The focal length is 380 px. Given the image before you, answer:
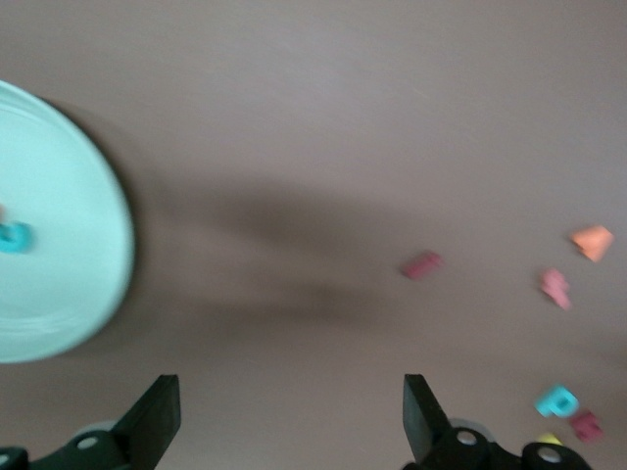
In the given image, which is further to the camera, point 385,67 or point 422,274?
point 422,274

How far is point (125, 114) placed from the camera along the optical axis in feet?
0.851

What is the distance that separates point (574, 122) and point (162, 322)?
1.145 feet

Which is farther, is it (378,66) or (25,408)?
(25,408)

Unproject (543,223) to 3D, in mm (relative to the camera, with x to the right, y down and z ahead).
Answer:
(179, -12, 297)

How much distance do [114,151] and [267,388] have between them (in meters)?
0.221

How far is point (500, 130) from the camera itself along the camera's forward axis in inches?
10.87

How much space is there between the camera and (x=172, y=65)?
0.253 meters

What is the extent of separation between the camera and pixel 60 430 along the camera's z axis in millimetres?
321

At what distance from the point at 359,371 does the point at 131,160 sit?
24.4cm

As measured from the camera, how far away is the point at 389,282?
0.992 ft

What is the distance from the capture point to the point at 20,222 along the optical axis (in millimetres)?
270

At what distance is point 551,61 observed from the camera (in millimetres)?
265

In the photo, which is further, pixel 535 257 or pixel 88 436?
pixel 535 257

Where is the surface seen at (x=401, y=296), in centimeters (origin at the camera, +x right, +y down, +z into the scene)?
(6.8, 4.6, 30.6)

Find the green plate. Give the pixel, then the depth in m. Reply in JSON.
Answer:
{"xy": [70, 196], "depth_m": 0.267}

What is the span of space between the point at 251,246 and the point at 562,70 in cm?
25.8

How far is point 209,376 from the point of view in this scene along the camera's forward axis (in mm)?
316
